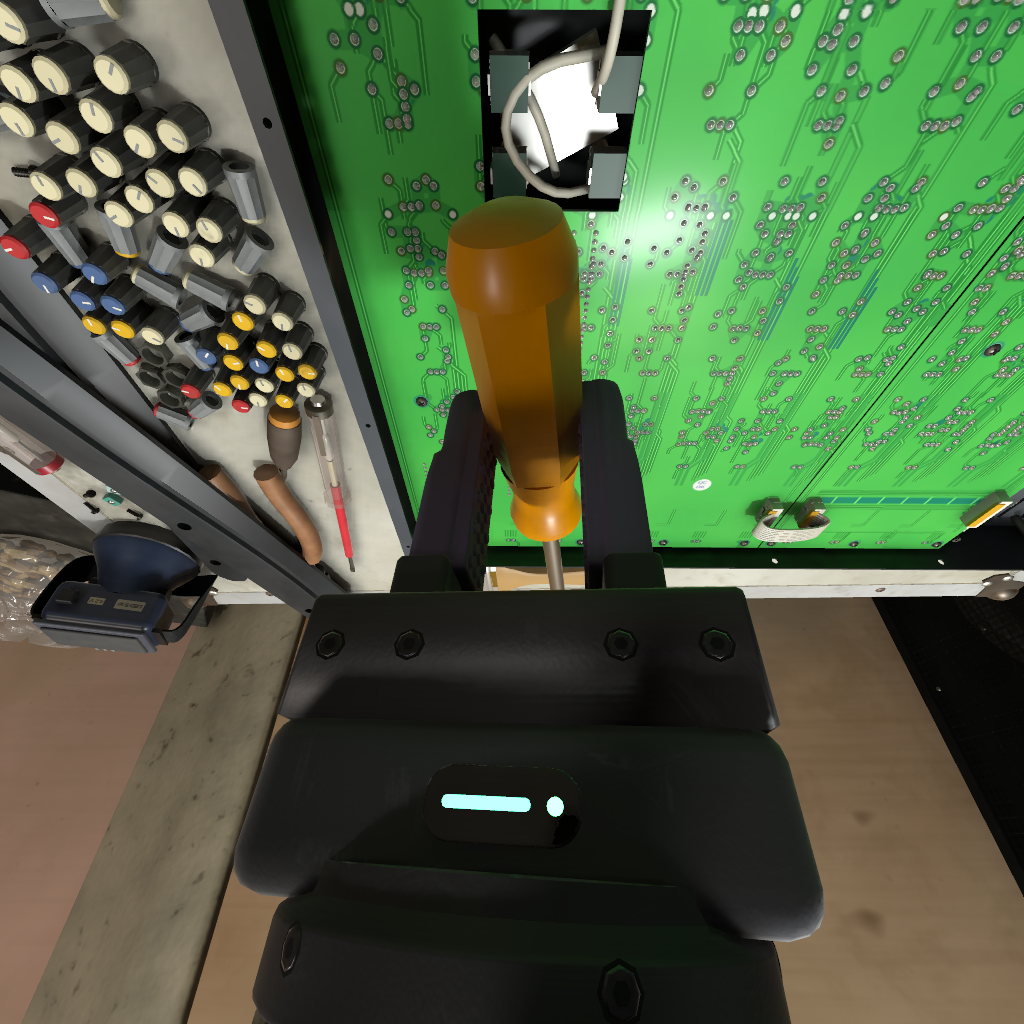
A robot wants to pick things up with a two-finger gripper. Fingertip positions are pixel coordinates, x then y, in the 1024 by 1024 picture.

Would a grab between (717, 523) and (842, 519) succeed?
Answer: Yes

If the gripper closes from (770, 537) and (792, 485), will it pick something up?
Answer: Yes

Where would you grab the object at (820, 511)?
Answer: [[712, 517], [856, 512]]

